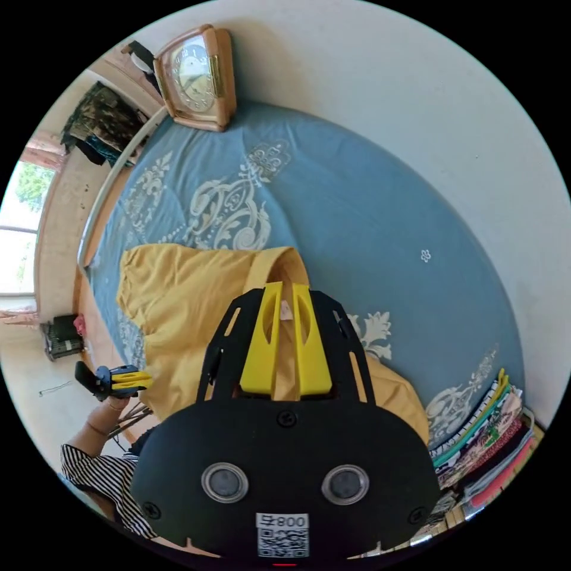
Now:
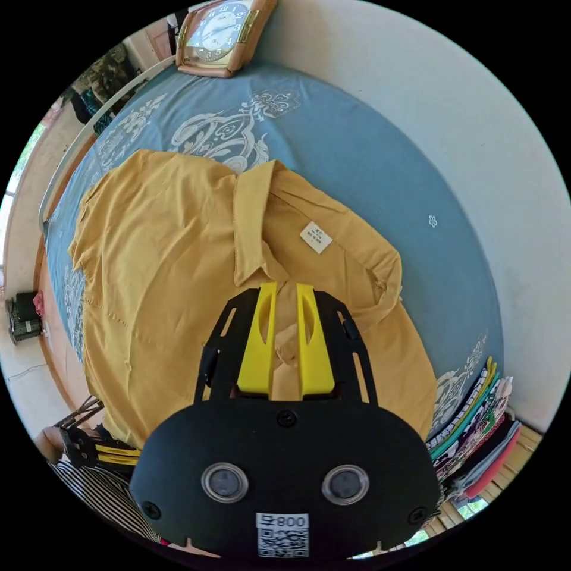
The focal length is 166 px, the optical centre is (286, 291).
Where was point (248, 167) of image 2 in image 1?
[256, 237]
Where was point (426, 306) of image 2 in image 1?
[420, 336]
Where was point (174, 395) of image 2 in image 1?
hidden
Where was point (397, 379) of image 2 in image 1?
[392, 398]
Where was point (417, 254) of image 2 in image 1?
[409, 292]
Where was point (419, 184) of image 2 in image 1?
[412, 217]
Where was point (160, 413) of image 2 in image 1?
hidden
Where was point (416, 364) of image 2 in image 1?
[410, 385]
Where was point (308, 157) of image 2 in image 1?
[303, 220]
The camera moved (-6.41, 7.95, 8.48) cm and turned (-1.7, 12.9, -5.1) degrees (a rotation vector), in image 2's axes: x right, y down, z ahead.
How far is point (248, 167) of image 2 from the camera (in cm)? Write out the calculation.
Match in image 1: (256, 237)
Lens distortion: too large to triangulate
Estimated depth ≈ 23.5 cm
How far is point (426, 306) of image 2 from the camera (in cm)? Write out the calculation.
Match in image 1: (420, 336)
Lens distortion: too large to triangulate
Estimated depth ≈ 25.4 cm
